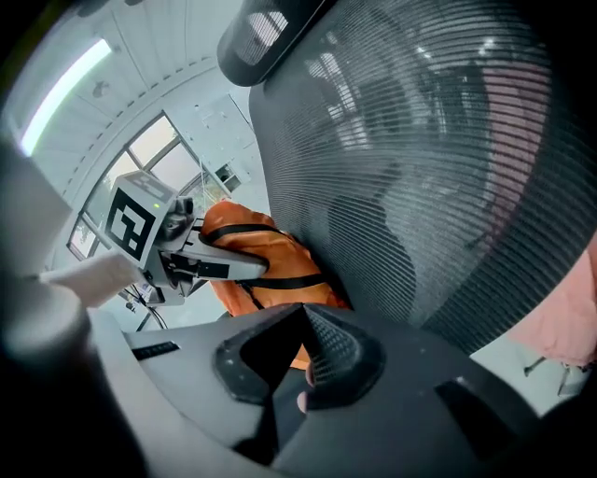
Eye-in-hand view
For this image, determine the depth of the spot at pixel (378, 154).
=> That's 0.11 meters.
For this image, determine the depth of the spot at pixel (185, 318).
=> That's 2.15 meters.
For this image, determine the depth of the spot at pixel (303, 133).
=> That's 0.18 meters.
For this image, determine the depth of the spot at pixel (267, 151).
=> That's 0.29 meters.
